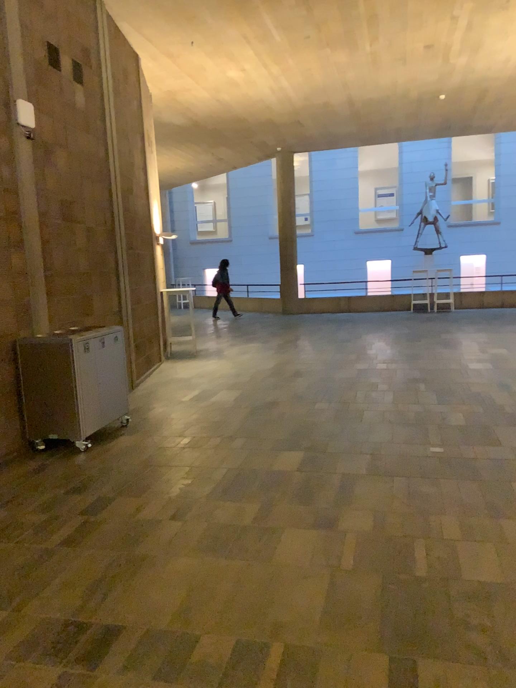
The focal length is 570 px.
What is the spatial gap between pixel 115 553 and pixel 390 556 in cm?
147

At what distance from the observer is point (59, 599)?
8.89ft

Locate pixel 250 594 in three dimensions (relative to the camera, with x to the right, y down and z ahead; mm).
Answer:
(-32, 1212, 2684)

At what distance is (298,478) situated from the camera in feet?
13.4

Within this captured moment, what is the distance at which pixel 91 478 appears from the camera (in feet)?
14.0

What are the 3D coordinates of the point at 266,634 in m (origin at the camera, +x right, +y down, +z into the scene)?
(0.04, 1.25, 2.38)

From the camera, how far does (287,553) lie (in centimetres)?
305

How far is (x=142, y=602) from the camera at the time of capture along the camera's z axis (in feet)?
8.71

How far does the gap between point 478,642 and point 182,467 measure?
256 centimetres

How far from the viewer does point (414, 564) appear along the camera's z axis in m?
2.88

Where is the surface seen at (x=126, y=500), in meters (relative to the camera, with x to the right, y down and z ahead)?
(-0.88, 1.10, 3.84)

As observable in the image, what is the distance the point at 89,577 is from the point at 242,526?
3.00ft

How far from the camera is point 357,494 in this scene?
3.76 metres

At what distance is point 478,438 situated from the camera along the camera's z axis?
4652 millimetres

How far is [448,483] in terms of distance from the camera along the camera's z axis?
3846 millimetres
